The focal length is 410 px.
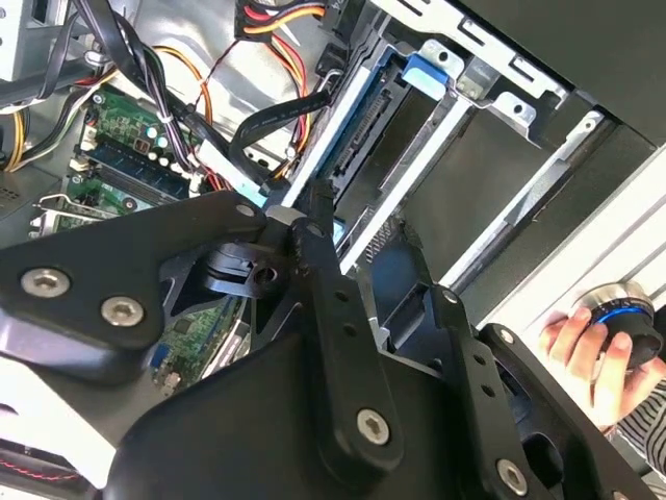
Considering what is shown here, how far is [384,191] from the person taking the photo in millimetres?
183

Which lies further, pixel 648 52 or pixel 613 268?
pixel 613 268

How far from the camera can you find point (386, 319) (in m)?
0.128

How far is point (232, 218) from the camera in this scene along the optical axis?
103 mm

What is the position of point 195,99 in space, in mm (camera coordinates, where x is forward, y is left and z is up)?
(309, 102, 112)

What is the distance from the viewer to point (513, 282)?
180mm

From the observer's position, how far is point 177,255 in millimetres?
83

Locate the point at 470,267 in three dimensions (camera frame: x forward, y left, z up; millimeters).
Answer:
(183, -62, -8)

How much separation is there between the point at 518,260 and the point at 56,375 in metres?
0.166

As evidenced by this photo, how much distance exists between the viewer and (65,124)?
30.4cm

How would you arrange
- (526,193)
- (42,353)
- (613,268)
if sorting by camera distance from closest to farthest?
(42,353) < (526,193) < (613,268)

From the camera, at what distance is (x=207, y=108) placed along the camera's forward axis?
0.933 ft

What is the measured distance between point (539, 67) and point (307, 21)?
19.2cm

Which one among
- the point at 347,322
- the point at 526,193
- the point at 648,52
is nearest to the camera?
the point at 347,322

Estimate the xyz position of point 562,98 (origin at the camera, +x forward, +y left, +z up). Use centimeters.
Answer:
(14.6, -8.3, 5.4)

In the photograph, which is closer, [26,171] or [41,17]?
[41,17]

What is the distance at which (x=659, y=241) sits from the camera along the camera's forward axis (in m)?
0.367

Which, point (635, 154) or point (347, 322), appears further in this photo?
point (635, 154)

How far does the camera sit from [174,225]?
9.0cm

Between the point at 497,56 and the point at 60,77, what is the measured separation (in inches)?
9.45

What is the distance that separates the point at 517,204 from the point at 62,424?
16.6cm

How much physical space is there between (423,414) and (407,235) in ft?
0.255

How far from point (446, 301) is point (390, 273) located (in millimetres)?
27
